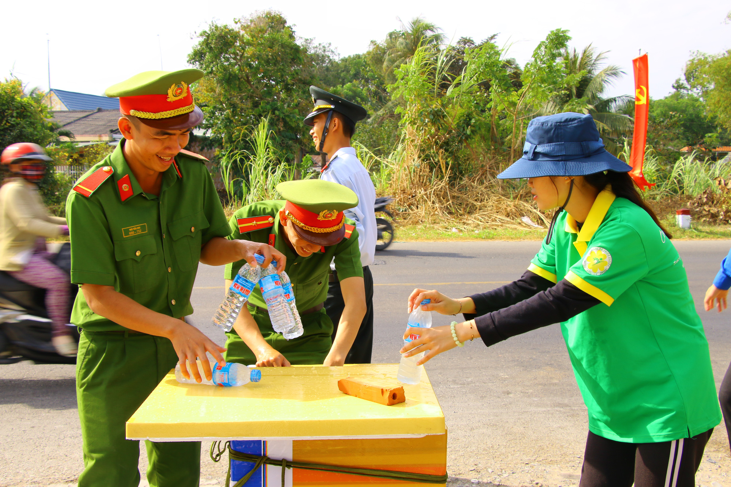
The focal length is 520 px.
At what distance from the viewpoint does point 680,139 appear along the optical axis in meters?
32.5

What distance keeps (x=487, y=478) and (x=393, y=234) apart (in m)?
7.24

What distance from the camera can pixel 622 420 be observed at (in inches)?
69.8

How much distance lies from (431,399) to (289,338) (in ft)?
2.01

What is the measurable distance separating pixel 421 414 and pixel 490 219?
12.4 m

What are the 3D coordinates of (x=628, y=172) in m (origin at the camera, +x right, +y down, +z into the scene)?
(0.91, -0.25, 1.82)

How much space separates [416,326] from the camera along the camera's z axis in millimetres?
1979

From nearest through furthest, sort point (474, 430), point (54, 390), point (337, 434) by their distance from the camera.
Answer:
point (337, 434) → point (474, 430) → point (54, 390)

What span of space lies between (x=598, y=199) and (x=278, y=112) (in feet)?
49.6

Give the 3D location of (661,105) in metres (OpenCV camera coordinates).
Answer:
(21.68, -10.16, 38.50)

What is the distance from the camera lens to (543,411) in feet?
11.9

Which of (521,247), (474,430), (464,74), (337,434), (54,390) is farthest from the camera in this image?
(464,74)

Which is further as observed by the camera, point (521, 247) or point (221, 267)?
point (521, 247)

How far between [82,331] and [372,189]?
1.98 meters

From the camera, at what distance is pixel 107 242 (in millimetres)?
1819

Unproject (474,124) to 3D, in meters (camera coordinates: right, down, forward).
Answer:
(2.98, -3.26, 14.30)

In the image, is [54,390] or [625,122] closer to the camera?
[54,390]

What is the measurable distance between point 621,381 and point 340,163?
6.79ft

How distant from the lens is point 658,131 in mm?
28062

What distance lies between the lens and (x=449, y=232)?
1247cm

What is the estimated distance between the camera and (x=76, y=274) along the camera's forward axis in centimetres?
172

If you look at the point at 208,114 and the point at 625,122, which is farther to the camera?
the point at 625,122

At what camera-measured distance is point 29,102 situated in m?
12.5
